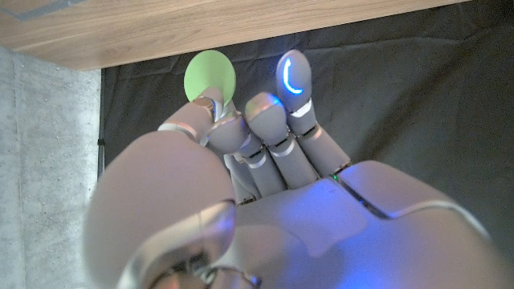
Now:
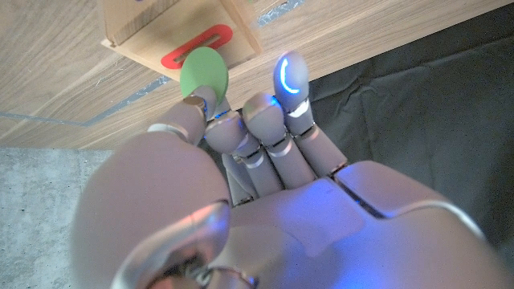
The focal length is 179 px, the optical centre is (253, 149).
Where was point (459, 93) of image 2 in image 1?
[358, 76]
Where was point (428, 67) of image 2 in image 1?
[344, 50]
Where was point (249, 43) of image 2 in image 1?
out of view
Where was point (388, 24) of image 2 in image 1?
out of view
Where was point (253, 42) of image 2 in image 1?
out of view
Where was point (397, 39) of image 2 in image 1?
[324, 18]
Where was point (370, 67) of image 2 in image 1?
[305, 39]
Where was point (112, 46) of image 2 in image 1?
out of view
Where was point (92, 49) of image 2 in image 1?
out of view
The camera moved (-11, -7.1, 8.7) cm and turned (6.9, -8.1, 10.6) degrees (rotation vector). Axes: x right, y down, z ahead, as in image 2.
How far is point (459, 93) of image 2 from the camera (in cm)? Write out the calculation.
In image 1: (358, 76)
Lens distortion: small, but non-square pixels can throw off triangulation
Depth by eye ~ 36.4 cm
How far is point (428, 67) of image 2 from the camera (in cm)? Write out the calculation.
In image 1: (344, 50)
Lens distortion: small, but non-square pixels can throw off triangulation
Depth by eye ~ 38.4 cm
